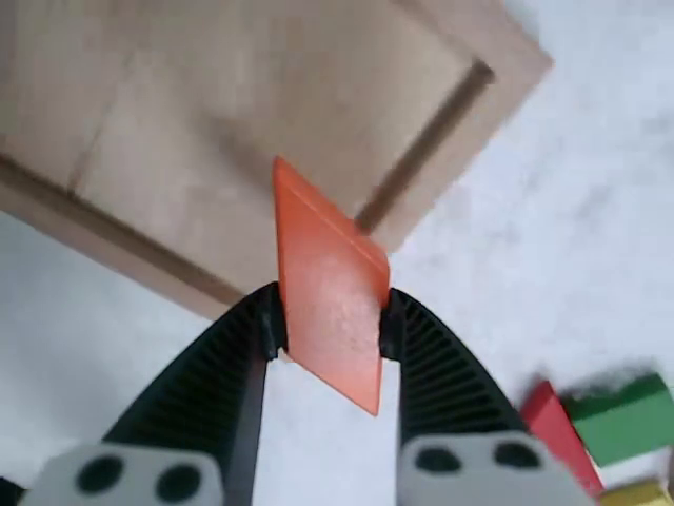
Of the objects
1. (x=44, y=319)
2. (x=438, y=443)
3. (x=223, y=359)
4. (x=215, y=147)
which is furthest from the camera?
(x=44, y=319)

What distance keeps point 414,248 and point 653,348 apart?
9.5 cm

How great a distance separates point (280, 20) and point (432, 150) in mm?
50

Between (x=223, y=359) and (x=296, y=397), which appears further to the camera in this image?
(x=296, y=397)

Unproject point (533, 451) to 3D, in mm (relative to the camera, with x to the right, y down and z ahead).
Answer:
(31, 33, 79)

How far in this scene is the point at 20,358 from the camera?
18.2cm

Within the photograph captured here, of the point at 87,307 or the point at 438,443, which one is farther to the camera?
the point at 87,307

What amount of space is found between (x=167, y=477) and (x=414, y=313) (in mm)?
68

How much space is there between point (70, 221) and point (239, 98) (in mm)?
68

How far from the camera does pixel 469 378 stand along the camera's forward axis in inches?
3.85

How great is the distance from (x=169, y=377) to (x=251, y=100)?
0.246ft

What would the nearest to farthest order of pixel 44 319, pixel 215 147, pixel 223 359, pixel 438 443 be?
1. pixel 438 443
2. pixel 223 359
3. pixel 215 147
4. pixel 44 319

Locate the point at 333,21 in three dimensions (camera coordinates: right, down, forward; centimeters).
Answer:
(-0.3, -5.7, 11.8)

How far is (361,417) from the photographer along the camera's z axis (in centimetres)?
19.1

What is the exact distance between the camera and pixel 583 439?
6.96 inches

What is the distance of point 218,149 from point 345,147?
0.04 m

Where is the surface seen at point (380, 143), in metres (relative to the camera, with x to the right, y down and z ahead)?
(0.009, -0.031, 0.132)

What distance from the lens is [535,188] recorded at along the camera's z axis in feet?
0.46

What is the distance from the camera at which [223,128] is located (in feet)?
0.44

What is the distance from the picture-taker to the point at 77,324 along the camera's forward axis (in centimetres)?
17.2

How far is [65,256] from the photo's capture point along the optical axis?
0.517 feet

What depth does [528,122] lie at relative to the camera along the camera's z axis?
0.426 feet
